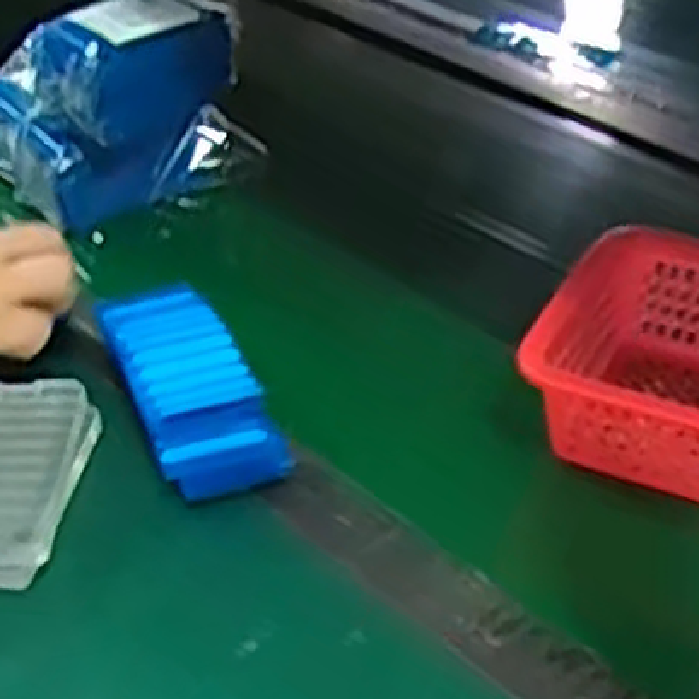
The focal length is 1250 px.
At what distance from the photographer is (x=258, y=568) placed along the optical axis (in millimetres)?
561

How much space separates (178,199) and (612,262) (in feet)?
1.054

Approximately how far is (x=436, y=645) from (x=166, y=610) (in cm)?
11.9

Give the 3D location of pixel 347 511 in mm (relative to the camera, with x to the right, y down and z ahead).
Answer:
(-1, 78, 594)

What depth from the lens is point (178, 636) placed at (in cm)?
52.2

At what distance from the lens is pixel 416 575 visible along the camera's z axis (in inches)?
21.73

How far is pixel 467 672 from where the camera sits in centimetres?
50.6

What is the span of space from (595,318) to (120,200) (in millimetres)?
339

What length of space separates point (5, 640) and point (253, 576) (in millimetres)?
113

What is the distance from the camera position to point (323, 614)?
1.752 feet

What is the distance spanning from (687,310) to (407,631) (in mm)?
270

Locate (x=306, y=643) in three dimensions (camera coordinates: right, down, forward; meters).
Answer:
(-0.018, 0.125, 0.522)

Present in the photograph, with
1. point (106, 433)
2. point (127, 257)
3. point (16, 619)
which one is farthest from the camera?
point (127, 257)

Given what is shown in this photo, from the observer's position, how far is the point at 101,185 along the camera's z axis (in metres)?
0.823

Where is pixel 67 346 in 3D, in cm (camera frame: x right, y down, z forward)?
(-15.2, -0.2, 66.9)

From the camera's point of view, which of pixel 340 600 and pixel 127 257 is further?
pixel 127 257

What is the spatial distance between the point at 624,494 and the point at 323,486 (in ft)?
0.496

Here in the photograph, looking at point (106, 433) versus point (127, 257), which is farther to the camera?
point (127, 257)

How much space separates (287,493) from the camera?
0.599 meters

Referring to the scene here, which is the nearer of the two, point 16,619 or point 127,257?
point 16,619

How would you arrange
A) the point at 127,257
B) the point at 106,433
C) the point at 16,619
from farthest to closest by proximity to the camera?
the point at 127,257, the point at 106,433, the point at 16,619

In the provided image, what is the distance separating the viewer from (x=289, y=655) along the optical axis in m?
0.516

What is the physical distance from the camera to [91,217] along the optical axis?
82.1 centimetres
